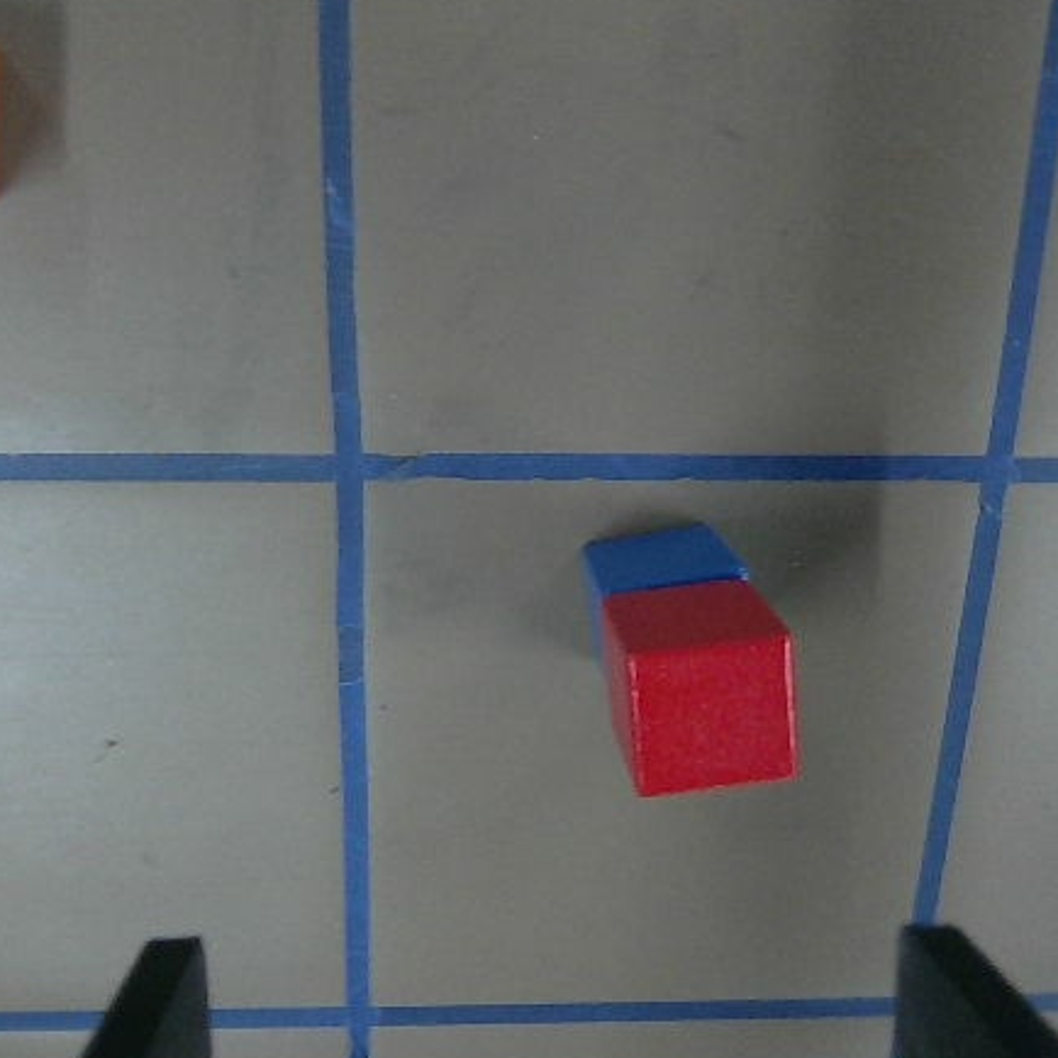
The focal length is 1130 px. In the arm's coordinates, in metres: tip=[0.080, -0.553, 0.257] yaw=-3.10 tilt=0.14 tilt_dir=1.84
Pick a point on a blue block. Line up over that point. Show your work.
Blue block: pixel (686, 554)
Going straight down, the gripper lands at: (470, 532)
Offset right in the image ≈ 0.073 m
Offset up in the image ≈ -0.004 m
Image right, in the arm's axes = (cos(yaw), sin(yaw)) = (cos(-3.10), sin(-3.10)) = (-0.999, -0.042)
Image up, in the arm's axes = (-sin(yaw), cos(yaw)) = (0.042, -0.999)
Move = offset right × image right + offset up × image up = 0.073 × (-0.999, -0.042) + (-0.004) × (0.042, -0.999) = (-0.073, 0.001) m
Goal = tip + move = (0.080, -0.553) + (-0.073, 0.001) = (0.007, -0.552) m
Length of the move = √((-0.073)² + 0.001²) = 0.073 m
Lined up before moving (within 0.02 m)? 0.073 ≥ 0.02, so no
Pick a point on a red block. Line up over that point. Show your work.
Red block: pixel (695, 656)
Going straight down, the gripper lands at: (470, 532)
Offset right in the image ≈ 0.061 m
Offset up in the image ≈ -0.018 m
Image right, in the arm's axes = (cos(yaw), sin(yaw)) = (cos(-3.10), sin(-3.10)) = (-0.999, -0.042)
Image up, in the arm's axes = (-sin(yaw), cos(yaw)) = (0.042, -0.999)
Move = offset right × image right + offset up × image up = 0.061 × (-0.999, -0.042) + (-0.018) × (0.042, -0.999) = (-0.062, 0.015) m
Goal = tip + move = (0.080, -0.553) + (-0.062, 0.015) = (0.018, -0.538) m
Length of the move = √((-0.062)² + 0.015²) = 0.064 m
Lined up before moving (within 0.02 m)? 0.064 ≥ 0.02, so no
